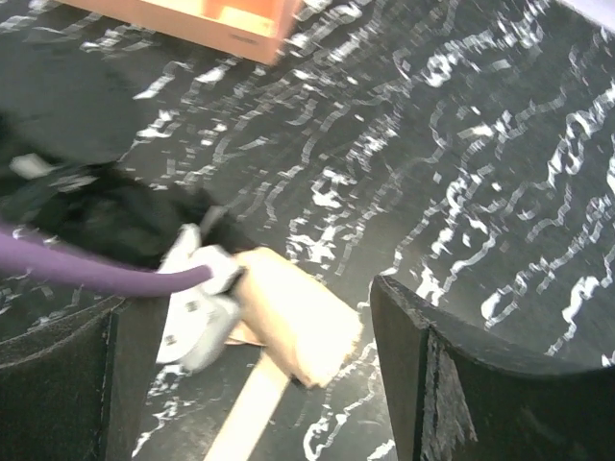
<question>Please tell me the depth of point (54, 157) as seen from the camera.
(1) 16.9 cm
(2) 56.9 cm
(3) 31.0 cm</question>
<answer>1</answer>
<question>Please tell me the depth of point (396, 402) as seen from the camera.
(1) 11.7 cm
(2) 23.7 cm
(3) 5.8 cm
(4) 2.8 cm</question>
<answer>1</answer>
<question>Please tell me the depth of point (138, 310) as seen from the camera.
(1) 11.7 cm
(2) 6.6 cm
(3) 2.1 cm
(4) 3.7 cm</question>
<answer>1</answer>
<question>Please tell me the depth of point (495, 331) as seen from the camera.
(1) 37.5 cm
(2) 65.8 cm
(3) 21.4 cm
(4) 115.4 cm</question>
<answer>1</answer>
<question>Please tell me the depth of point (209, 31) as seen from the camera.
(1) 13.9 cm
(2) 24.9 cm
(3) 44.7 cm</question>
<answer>3</answer>
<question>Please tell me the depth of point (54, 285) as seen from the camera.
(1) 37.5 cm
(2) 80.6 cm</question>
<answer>1</answer>
